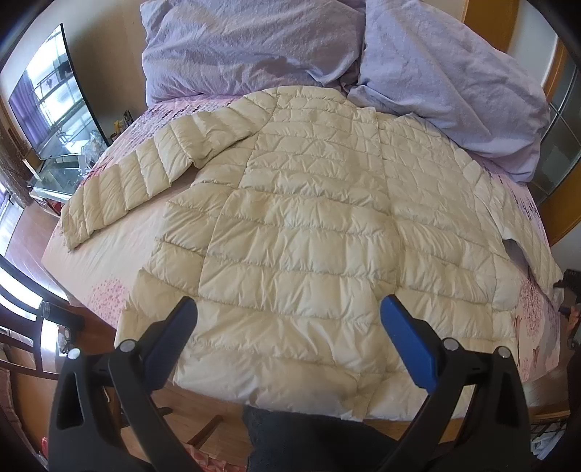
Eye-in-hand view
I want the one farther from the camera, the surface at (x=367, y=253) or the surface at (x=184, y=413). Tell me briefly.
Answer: The surface at (x=184, y=413) lies farther out.
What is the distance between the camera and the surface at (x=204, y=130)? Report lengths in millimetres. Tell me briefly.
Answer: The depth is 323 millimetres.
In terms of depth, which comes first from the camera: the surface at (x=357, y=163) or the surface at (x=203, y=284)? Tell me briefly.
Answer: That's the surface at (x=203, y=284).
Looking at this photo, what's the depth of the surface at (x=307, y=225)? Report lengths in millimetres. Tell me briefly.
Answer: Approximately 237 millimetres.
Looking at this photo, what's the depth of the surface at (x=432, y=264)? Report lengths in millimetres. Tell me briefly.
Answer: The depth is 217 millimetres.
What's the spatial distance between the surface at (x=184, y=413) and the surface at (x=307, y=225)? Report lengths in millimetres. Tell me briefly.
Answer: About 1069 millimetres, straight-line.
